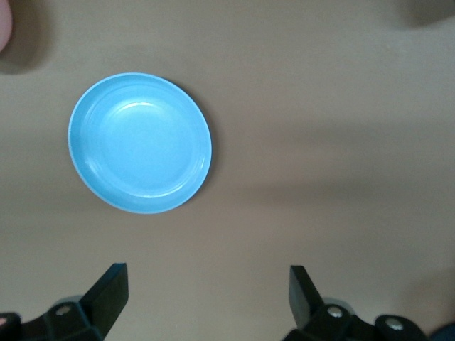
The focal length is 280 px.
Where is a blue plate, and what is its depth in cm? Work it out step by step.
Position in the image: (139, 142)
Edge pixels: (68, 143), (210, 143)
Size in the image = 210 - 68 = 142 px
Actual size ≈ 19.6 cm
Distance from the camera = focal length * actual size / size in the image = 280 * 19.6 / 142 = 38.6 cm
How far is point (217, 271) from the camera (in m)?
0.461
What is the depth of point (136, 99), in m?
0.372
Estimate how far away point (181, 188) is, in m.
0.404
